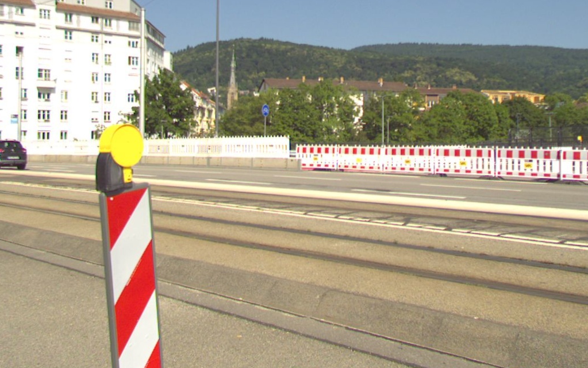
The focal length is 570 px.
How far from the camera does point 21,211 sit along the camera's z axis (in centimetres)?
962

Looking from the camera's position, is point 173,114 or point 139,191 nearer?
point 139,191

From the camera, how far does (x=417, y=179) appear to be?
20.3m

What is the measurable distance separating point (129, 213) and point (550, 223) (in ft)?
20.5

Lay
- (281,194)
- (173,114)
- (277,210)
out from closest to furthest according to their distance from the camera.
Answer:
(277,210)
(281,194)
(173,114)

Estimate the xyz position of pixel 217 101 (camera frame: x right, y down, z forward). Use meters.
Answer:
(-4.40, -4.61, 32.64)

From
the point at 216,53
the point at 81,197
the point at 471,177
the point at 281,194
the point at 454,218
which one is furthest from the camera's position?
the point at 216,53

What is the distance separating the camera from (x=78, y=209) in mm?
9725

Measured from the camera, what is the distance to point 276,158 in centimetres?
2563

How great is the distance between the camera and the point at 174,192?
13053 mm

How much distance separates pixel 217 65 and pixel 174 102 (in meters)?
37.5

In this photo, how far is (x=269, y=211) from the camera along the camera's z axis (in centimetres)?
943

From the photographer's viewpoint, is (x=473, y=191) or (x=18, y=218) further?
(x=473, y=191)

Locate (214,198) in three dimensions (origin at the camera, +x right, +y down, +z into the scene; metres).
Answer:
(-1.62, 0.28, 11.78)

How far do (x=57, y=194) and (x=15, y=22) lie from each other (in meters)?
74.4

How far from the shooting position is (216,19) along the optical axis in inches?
1269

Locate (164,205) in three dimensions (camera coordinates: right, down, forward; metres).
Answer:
(-2.29, 0.36, 10.21)

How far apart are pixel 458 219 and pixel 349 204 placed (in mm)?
2304

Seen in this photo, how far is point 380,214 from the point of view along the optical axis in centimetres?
925

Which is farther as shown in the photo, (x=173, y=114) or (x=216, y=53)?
(x=173, y=114)

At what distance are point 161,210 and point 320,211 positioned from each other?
2.61m

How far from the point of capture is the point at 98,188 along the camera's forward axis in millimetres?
14166

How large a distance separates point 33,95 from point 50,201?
74.8 metres
